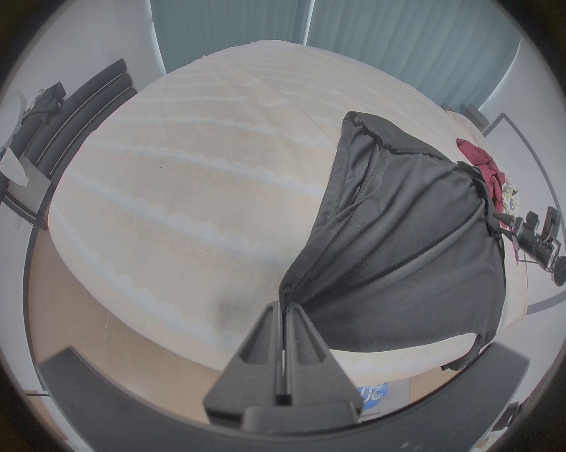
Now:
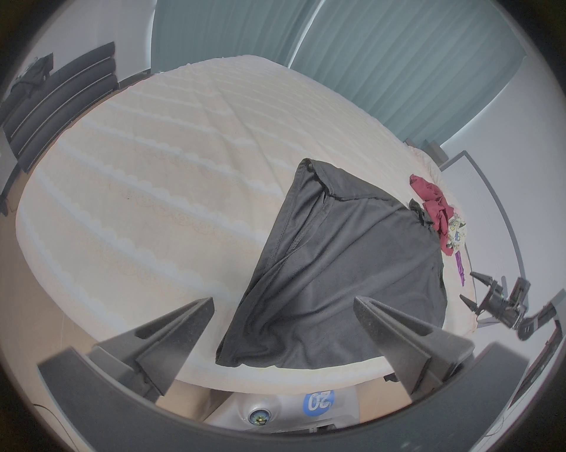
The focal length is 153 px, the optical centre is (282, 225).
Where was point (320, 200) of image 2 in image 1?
[376, 151]
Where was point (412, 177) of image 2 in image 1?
[458, 139]
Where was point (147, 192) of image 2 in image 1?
[181, 159]
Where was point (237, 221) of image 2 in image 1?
[285, 175]
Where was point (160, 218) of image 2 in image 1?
[196, 180]
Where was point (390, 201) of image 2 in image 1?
[444, 159]
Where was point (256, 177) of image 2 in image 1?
[299, 132]
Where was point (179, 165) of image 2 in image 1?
[213, 131]
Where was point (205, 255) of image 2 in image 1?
[251, 213]
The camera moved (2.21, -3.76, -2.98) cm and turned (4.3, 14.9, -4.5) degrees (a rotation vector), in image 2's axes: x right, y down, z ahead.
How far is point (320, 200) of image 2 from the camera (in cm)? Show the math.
Match in image 1: (376, 151)
Lens distortion: too large to triangulate
Depth by eye ≈ 25.1 cm
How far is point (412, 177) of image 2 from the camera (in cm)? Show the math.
Match in image 1: (458, 139)
Lens distortion: too large to triangulate
Depth by eye ≈ 60.1 cm
